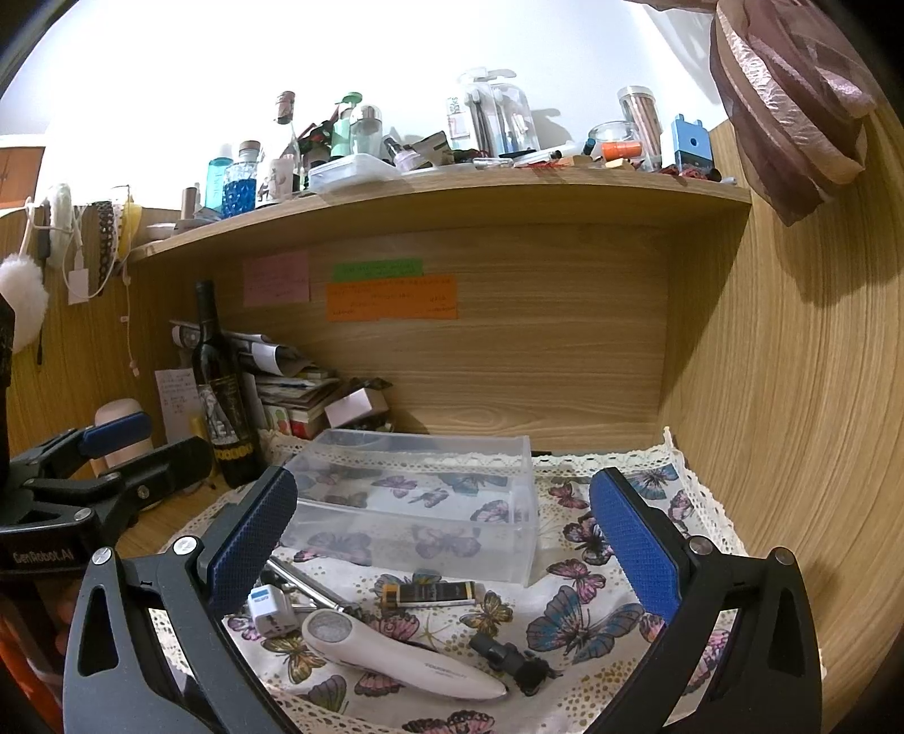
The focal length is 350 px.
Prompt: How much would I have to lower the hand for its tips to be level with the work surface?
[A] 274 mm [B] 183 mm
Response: [B]

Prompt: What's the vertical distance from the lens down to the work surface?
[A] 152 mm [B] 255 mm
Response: [B]

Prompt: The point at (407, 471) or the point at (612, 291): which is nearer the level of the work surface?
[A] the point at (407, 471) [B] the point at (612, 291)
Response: [A]

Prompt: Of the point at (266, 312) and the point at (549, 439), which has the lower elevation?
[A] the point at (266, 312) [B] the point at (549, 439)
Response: [B]

